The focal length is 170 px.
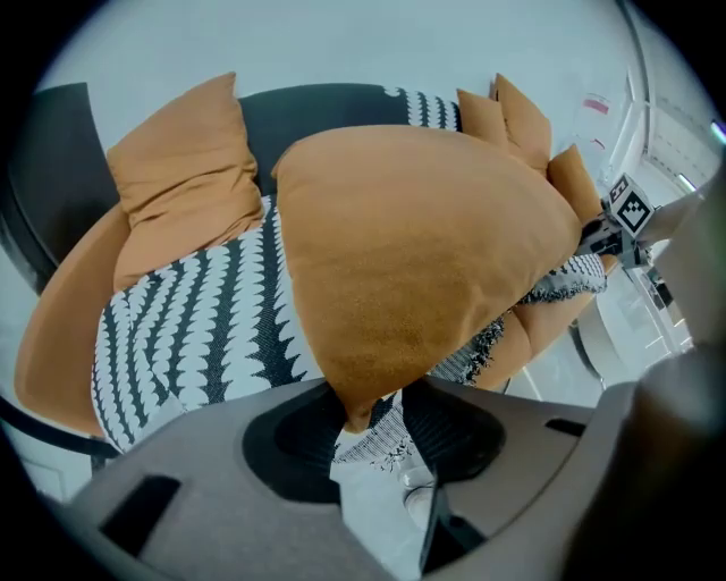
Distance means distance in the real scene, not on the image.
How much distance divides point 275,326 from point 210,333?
0.080 meters

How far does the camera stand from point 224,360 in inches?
5.15

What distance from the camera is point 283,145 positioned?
31.9cm

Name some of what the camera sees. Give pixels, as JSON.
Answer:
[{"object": "throw", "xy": [192, 329]}]

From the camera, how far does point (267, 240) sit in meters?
0.240

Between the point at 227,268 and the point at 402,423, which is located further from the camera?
the point at 227,268

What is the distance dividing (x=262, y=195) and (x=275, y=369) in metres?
0.447

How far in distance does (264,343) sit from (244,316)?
45mm

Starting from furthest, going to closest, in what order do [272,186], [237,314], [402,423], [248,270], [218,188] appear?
[272,186]
[218,188]
[248,270]
[237,314]
[402,423]

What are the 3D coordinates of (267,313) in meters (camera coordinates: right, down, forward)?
(-0.104, 0.023, 0.166)

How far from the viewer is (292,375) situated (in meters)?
0.134

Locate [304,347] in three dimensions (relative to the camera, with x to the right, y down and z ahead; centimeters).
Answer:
(-5.7, 5.1, 14.9)

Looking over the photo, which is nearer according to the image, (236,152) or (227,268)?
(227,268)

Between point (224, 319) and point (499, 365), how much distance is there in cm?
32.1

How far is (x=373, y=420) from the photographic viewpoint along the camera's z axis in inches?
5.04

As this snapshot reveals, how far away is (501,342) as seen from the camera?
6.78 inches

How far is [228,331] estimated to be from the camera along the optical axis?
0.150m

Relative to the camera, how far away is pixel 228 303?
6.74 inches
